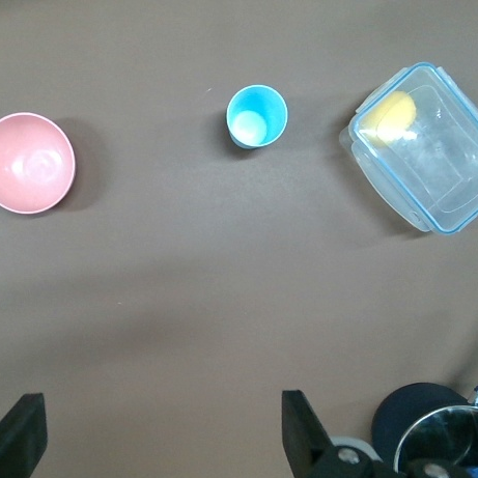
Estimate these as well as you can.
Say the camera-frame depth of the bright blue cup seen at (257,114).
Roughly 56.6 centimetres from the viewpoint.
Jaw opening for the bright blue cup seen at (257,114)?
8.1 centimetres or so.
